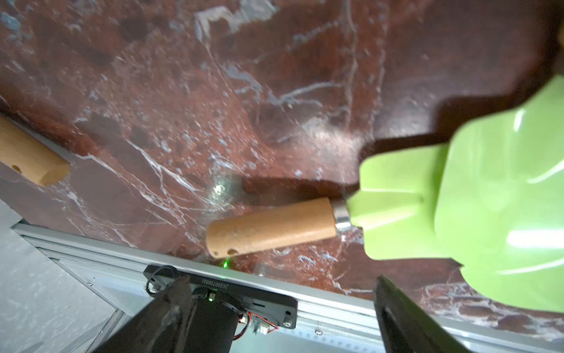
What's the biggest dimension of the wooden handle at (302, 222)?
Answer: about 78 mm
